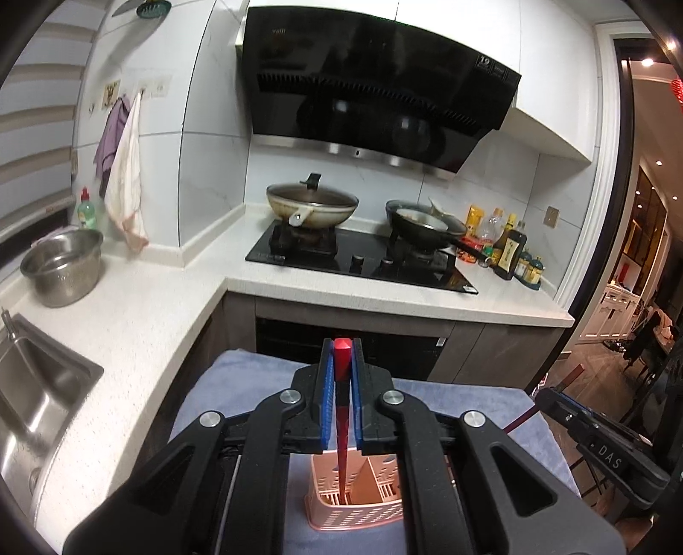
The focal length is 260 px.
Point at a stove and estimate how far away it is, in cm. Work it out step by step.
Pixel: (333, 251)
Opposite edges: (260, 237), (455, 266)
Size in pixels = √((455 − 260)² + (266 − 237)²) = 197 px
Physical size ≈ 71.8 cm
Distance from the camera = focal length × physical size ÷ size in pixels = 260 × 71.8 ÷ 197 = 94.8 cm
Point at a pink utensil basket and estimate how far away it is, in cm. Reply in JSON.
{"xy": [373, 490], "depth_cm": 21.0}
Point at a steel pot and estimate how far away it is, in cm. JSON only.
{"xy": [304, 205], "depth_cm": 75.5}
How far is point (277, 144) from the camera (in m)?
0.98
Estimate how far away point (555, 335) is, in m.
0.83
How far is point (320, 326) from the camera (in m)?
0.73
